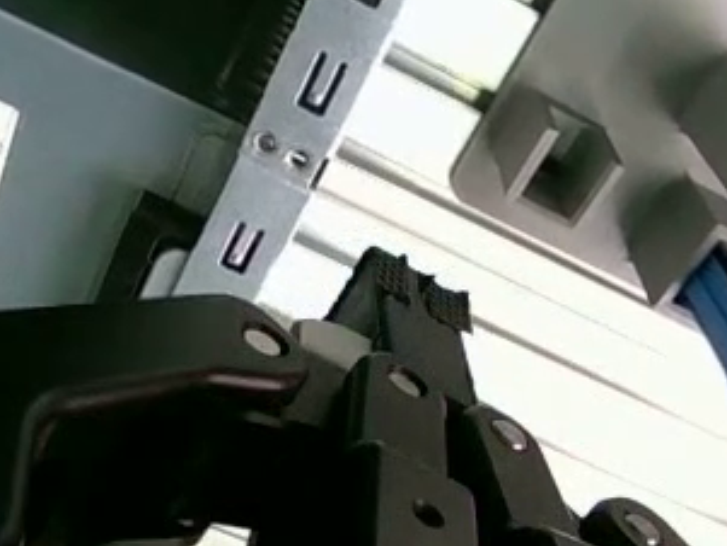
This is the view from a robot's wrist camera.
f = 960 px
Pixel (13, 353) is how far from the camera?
90 millimeters
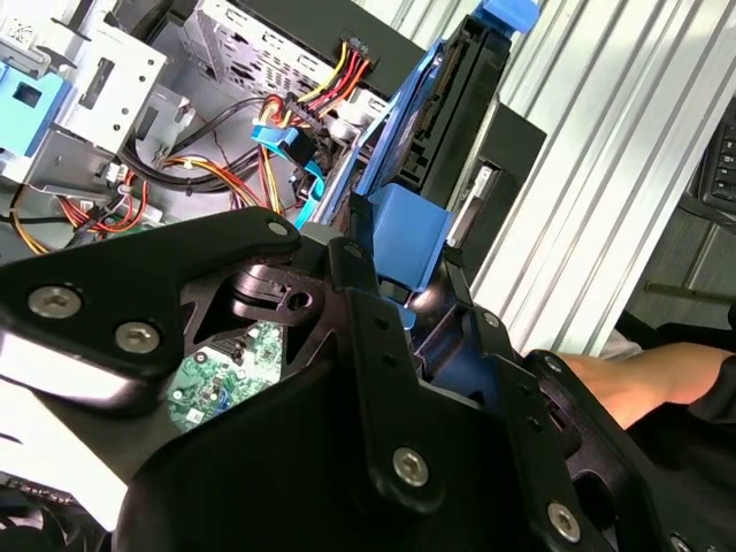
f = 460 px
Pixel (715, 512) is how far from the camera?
509 millimeters
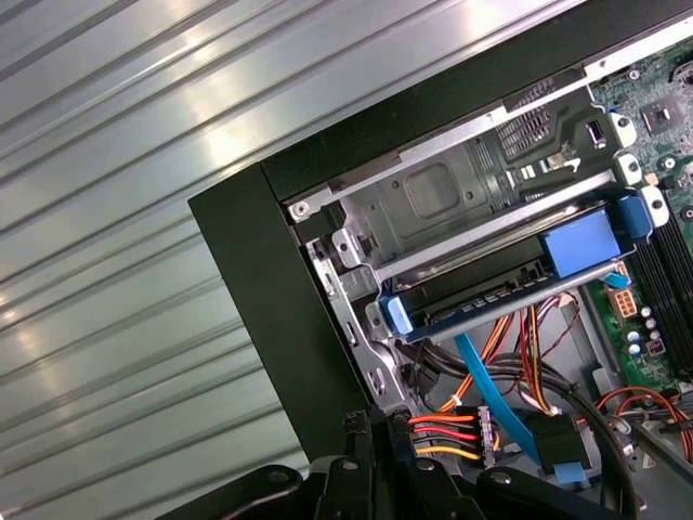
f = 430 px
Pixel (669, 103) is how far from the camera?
299 millimeters
